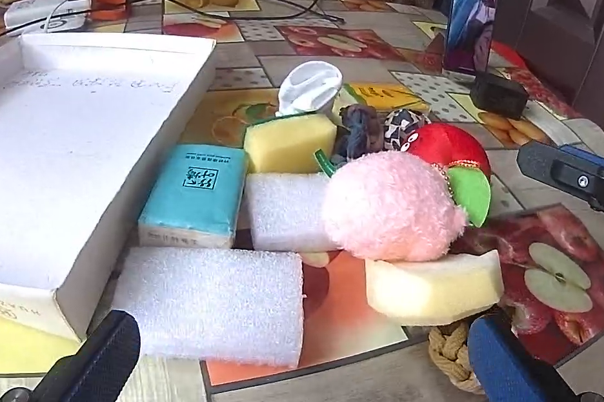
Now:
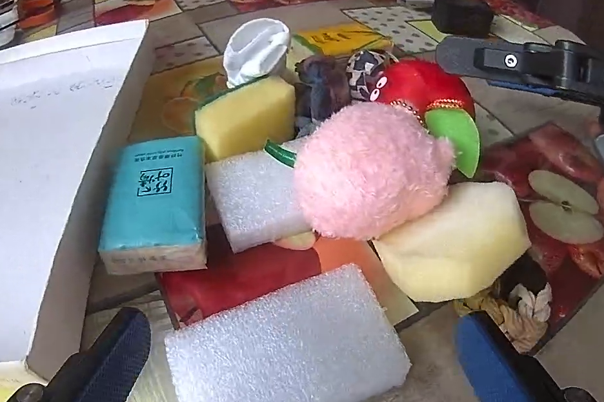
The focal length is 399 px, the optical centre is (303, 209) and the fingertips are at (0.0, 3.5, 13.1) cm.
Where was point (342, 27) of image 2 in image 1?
[387, 86]
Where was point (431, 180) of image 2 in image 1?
[435, 232]
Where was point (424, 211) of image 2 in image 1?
[421, 258]
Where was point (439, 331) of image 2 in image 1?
[424, 359]
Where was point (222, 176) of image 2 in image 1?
[259, 187]
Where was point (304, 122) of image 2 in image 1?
[339, 160]
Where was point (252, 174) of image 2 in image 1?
[286, 192]
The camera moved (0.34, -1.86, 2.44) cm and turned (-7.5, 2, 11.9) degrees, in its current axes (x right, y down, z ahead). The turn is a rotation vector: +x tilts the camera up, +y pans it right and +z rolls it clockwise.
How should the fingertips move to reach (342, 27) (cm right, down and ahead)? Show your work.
In image 1: (387, 86)
Lens distortion: too large to triangulate
Estimated depth ~ 31.5 cm
Right of the camera ~ 3.3 cm
Down from the camera ~ -15.7 cm
Offset = (right, down, depth) - fingertips = (3.3, -15.7, 31.5) - (0.0, 3.5, 13.1) = (3.3, -19.2, 18.4) cm
Would the fingertips close on that exact spot? no
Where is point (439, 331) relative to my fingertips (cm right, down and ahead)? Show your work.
In image 1: (424, 359)
Lens distortion: noticeable, but triangulation still works here
Corrected for the turn = (424, 359) rotated by (7.5, -2, -11.9) degrees = (427, 276)
Disparity in y = 276 - 331 = -55 px
Pixels from centre = 276 - 209 = 67 px
Depth = (focal length * move down - pixels from centre * move ahead) / disparity = (399 * (-1.86) - 67 * 2.44) / (-55) = (-742.14 - 163.48) / (-55) = -905.62 / (-55) = 16.5 cm
Right of the camera ~ 6.1 cm
Down from the camera ~ 5.4 cm
Offset = (right, down, depth) - fingertips = (6.1, 5.4, 16.5) - (0.0, 3.5, 13.1) = (6.1, 1.9, 3.4) cm
Would the fingertips close on that exact spot? no
